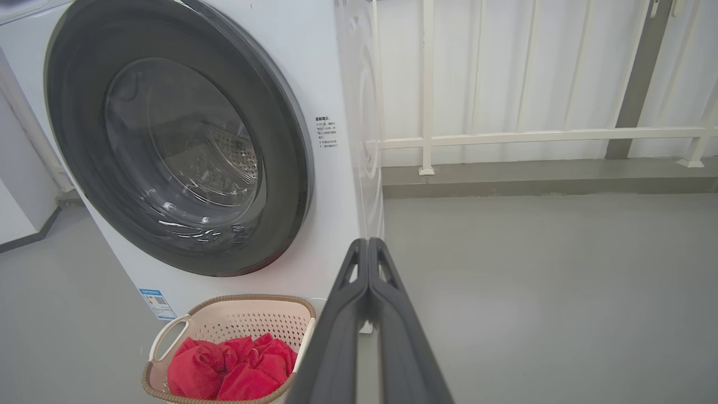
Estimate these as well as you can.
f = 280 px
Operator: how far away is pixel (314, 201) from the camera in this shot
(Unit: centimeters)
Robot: 47.3 cm
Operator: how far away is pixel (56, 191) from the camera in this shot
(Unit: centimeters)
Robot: 141.1 cm
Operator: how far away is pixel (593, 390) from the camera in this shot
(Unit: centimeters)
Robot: 45.8 cm
